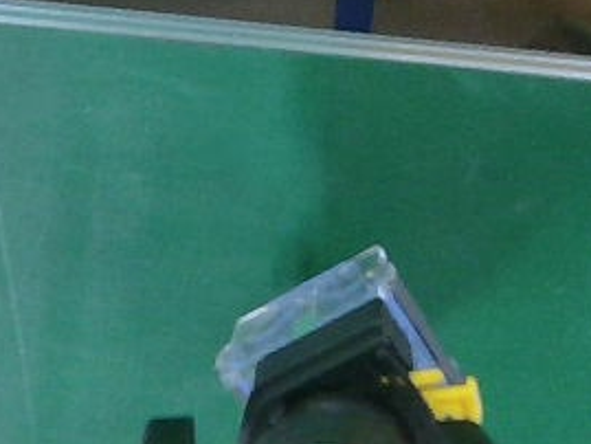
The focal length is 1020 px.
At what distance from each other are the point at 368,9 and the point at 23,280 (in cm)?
11.4

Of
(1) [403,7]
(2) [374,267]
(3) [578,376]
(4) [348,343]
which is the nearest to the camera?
(4) [348,343]

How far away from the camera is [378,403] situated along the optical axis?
16.5 cm

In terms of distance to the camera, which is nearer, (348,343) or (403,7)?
(348,343)

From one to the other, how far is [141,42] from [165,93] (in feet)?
0.04

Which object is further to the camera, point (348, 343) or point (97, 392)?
point (97, 392)

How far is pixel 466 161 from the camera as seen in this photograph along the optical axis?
204mm

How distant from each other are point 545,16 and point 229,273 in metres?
0.12

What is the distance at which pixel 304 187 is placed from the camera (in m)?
0.20

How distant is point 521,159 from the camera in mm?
205

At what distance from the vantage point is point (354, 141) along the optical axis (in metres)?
0.20

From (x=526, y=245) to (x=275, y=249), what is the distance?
51 millimetres

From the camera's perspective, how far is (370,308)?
182mm

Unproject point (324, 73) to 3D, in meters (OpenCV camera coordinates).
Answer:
(0.006, -0.028, 0.195)

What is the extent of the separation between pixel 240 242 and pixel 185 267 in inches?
0.48

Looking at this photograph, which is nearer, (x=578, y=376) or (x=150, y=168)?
(x=150, y=168)

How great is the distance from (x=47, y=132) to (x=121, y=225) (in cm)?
2.4

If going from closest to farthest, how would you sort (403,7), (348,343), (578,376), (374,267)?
1. (348,343)
2. (374,267)
3. (578,376)
4. (403,7)

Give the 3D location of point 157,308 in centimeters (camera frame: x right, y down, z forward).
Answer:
(-2.8, 1.8, 20.9)

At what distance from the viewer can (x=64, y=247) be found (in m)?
0.20

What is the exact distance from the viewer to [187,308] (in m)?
0.21

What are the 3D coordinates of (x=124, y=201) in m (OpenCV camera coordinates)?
(-0.034, -0.004, 0.200)

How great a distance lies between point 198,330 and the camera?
212 millimetres
